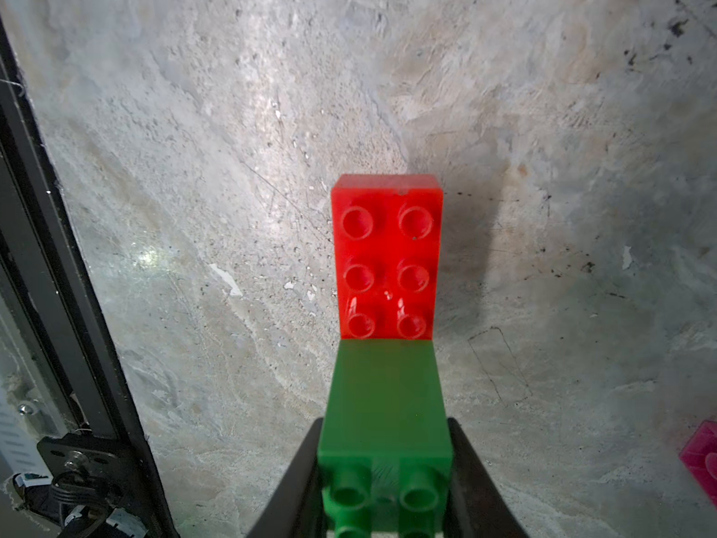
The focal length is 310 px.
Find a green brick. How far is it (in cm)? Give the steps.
Location: (384, 444)
Edge pixels: (320, 438), (449, 438)
Size in the image = 449 − 320 = 129 px
True size ≈ 3.2 cm
Distance = focal length × true size ÷ size in the image = 310 × 3.2 ÷ 129 = 7.7 cm
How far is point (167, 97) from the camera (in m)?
0.141
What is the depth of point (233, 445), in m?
0.239
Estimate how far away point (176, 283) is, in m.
0.182
